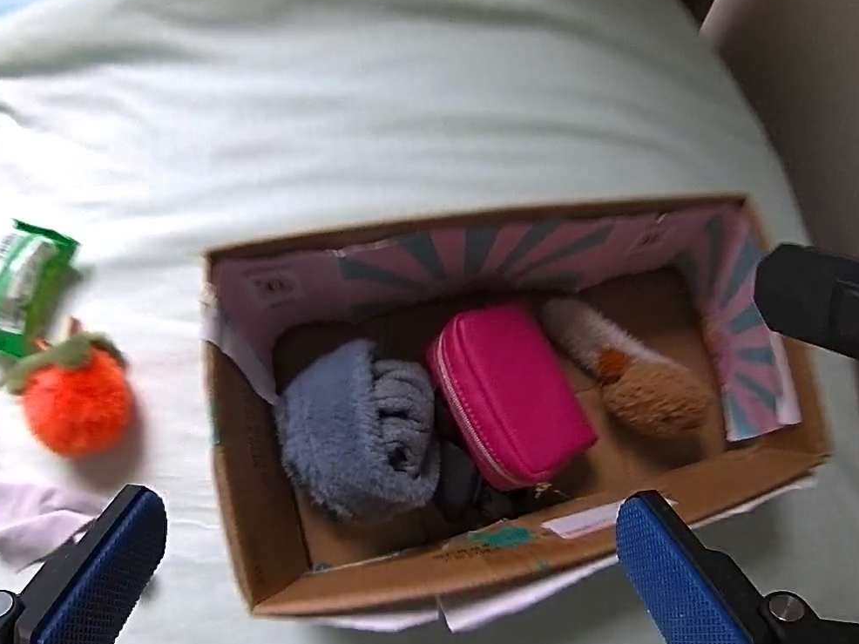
What's the spatial distance between the green wipes pack at (12, 308) and the pink zip pouch at (497, 370)? (in inches)
around 12.1 inches
How long is the pink zip pouch at (497, 370) at its longest point? (in inches)
around 3.8 inches
Give me the depth of the pink zip pouch at (497, 370). (in inches)
around 10.7 inches
Nearer to camera: the green wipes pack at (12, 308), or the cardboard box at (671, 268)?
the green wipes pack
Give the depth of the lilac cloth at (32, 520) relative to the camera. (in inches)
around 10.8 inches
